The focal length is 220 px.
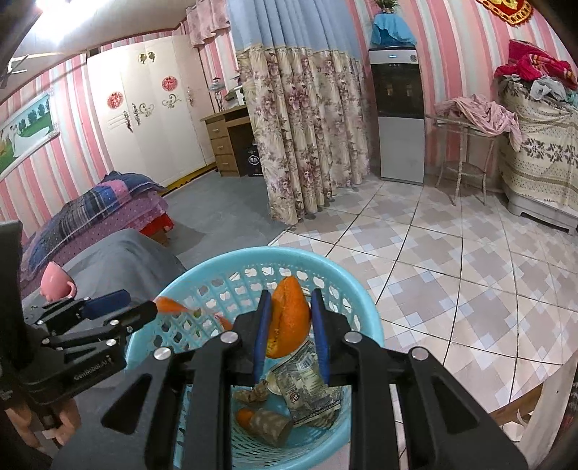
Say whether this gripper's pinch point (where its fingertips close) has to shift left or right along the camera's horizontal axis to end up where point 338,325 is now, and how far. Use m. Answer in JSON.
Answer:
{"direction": "right", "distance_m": 0.020}

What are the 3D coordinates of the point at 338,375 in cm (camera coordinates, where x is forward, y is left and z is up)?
(6.4, -1.7, -4.7)

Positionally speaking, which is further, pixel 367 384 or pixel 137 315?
pixel 137 315

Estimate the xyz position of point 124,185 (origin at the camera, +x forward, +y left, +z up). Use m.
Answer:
(1.037, 0.988, 0.312)

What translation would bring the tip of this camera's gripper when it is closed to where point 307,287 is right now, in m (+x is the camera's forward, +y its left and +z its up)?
(0.132, -0.021, -0.023)

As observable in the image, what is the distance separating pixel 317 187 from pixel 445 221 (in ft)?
2.487

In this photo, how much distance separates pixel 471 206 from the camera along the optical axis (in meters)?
1.071

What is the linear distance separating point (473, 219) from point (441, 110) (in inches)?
26.18

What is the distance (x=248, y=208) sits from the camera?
1.591 metres

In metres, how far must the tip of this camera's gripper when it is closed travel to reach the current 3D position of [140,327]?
0.121

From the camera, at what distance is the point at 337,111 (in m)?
1.125

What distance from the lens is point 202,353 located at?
6.6 cm

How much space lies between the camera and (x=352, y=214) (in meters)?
1.249

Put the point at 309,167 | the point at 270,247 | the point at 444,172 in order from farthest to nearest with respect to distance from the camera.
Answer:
the point at 444,172, the point at 309,167, the point at 270,247

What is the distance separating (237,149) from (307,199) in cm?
133.9

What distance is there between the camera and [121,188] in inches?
40.22

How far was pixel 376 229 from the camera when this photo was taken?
1.090 meters

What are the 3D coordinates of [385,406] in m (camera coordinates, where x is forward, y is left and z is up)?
(0.043, -0.026, -0.046)

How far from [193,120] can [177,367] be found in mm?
3129

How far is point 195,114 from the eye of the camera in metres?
2.452

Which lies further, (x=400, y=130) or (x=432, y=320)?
(x=400, y=130)

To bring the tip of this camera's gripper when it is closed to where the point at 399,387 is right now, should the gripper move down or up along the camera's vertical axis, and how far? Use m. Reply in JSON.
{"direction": "down", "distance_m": 0.018}

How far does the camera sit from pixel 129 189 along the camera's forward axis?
40.74 inches

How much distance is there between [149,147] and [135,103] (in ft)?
2.020

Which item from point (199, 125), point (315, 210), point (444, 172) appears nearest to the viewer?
point (315, 210)

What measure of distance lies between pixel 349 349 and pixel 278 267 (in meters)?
0.200

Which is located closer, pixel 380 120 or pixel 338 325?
pixel 338 325
